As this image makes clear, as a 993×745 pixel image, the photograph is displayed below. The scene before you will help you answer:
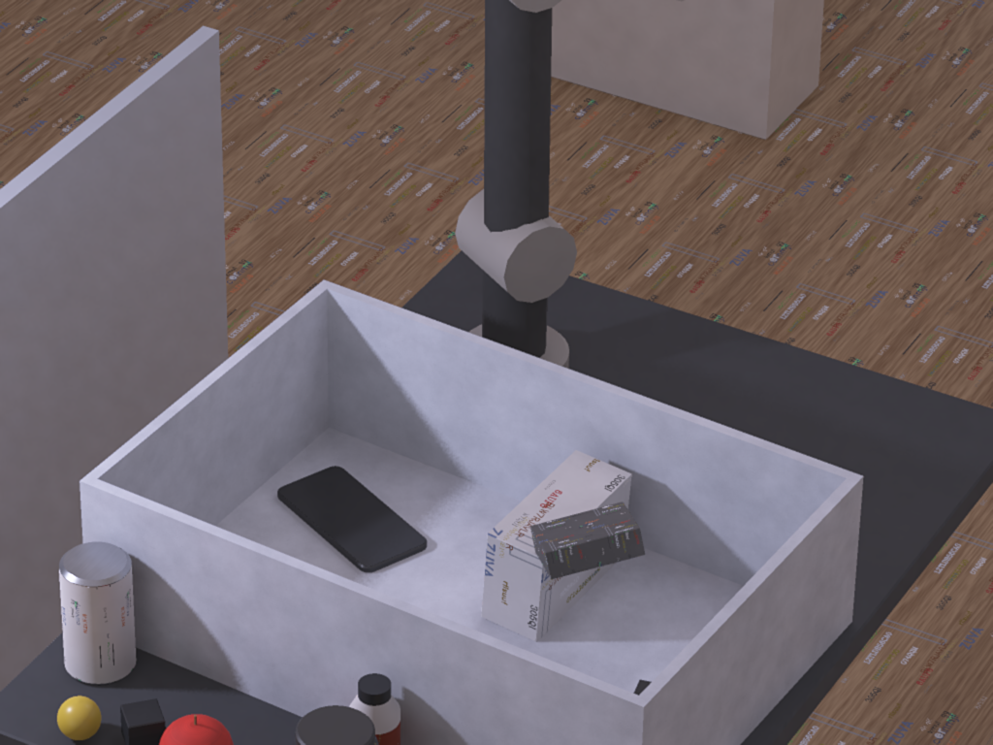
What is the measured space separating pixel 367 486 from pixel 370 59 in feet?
6.687

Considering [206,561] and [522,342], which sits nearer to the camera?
[206,561]

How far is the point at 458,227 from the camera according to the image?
13.813 feet

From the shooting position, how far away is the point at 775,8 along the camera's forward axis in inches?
228.10

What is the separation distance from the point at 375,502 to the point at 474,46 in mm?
2117

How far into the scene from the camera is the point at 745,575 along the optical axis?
3996 millimetres

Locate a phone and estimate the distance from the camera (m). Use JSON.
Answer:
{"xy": [352, 519], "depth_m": 4.069}

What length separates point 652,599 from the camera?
3.985 metres

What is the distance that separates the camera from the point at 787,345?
4344 mm

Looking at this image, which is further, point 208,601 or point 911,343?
point 911,343

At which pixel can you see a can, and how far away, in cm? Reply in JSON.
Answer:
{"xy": [97, 613], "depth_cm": 382.0}

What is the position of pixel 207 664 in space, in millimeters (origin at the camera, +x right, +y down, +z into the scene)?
(-268, 270, 3876)

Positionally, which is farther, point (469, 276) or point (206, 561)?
point (469, 276)

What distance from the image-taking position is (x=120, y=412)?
4591 mm

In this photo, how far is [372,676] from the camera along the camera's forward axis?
3.735 metres

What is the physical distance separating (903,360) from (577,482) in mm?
1576

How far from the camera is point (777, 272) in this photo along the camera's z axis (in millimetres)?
5637

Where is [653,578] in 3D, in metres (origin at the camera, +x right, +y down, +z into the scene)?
(0.150, 0.197, 4.011)

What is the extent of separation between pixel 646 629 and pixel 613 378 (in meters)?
0.417
